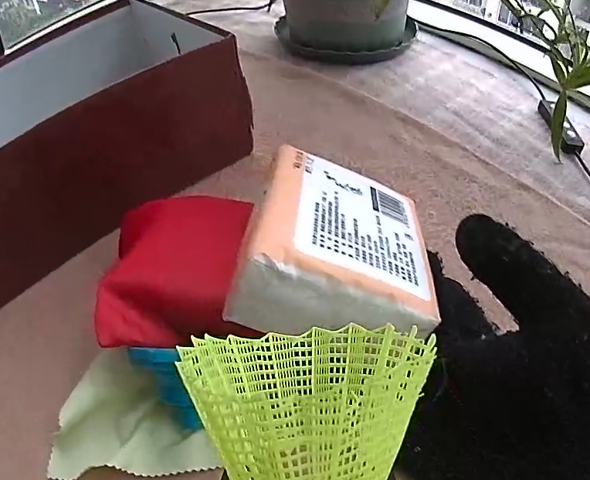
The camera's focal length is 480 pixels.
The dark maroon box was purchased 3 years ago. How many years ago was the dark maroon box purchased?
The dark maroon box was purchased 3 years ago.
How far is the pale green cloth at column 120, row 428 from where the picture was taken (inches)? Reply in plain English.
I'd estimate 8.8 in.
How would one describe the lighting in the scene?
Bright, natural daylight
distance from camera to the potted plant at column 344, row 3 (inches)? Reply in plain English.
Roughly 16.2 in.
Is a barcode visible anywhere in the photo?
Yes, a barcode is visible.
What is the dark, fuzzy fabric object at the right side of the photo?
It appears to be a black glove.
